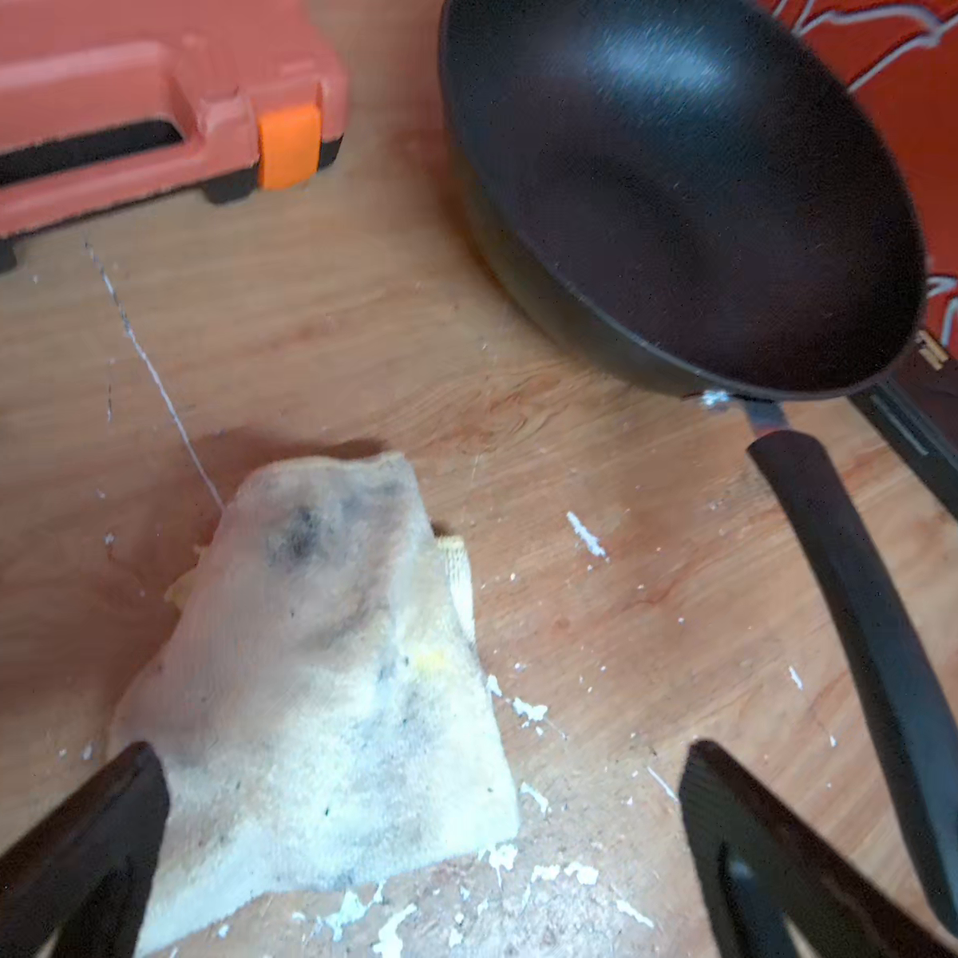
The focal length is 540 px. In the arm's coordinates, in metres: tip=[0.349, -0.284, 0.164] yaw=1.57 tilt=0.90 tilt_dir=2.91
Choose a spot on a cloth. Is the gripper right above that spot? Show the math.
Cloth: pixel (308, 706)
Where the gripper would land: (340, 736)
Gap right in the image ≈ -0.012 m
Gap up in the image ≈ 0.009 m
Image right, in the arm's axes = (cos(yaw), sin(yaw)) = (cos(1.57), sin(1.57)) = (0.001, 1.000)
Image up, in the arm's axes = (-sin(yaw), cos(yaw)) = (-1.000, 0.001)
Move = gap right * image right + gap up * image up = -0.012 * (0.001, 1.000) + 0.009 * (-1.000, 0.001) = (-0.009, -0.012) m
Goal = tip + move = (0.349, -0.284) + (-0.009, -0.012) = (0.340, -0.296) m
Length of the move = sqrt((-0.009)^2 + (-0.012)^2) = 0.015 m
Lined up (within 0.02 m)? 0.015 < 0.02, so yes
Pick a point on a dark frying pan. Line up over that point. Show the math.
Dark frying pan: pixel (680, 181)
Where the gripper would land: (340, 736)
Gap right in the image ≈ 0.231 m
Gap up in the image ≈ 0.335 m
Image right, in the arm's axes = (cos(yaw), sin(yaw)) = (cos(1.57), sin(1.57)) = (0.001, 1.000)
Image up, in the arm's axes = (-sin(yaw), cos(yaw)) = (-1.000, 0.001)
Move = gap right * image right + gap up * image up = 0.231 * (0.001, 1.000) + 0.335 * (-1.000, 0.001) = (-0.335, 0.231) m
Goal = tip + move = (0.349, -0.284) + (-0.335, 0.231) = (0.014, -0.053) m
Length of the move = sqrt((-0.335)^2 + 0.231^2) = 0.407 m
Lined up to begin with (within 0.02 m)? 0.407 >= 0.02, so no
